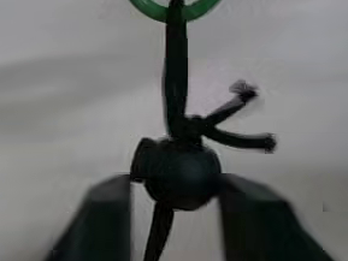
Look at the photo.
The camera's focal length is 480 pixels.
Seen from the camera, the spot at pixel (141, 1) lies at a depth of 11.7cm.
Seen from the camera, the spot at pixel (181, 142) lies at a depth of 10.4cm.
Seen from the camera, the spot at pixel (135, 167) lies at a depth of 10.8cm.
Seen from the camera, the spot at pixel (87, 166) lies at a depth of 16.9cm.
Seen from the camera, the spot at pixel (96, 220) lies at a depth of 8.0cm.
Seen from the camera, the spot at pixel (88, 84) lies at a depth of 20.2cm.
